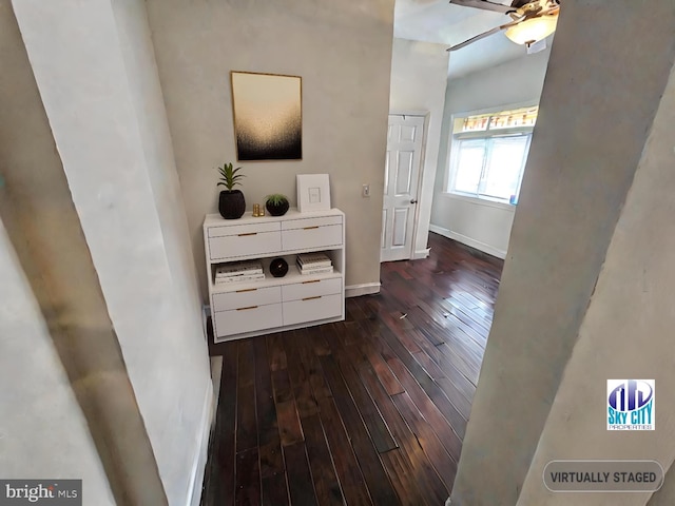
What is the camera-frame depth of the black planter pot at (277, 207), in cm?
230.7
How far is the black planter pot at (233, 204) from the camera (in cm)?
219.5
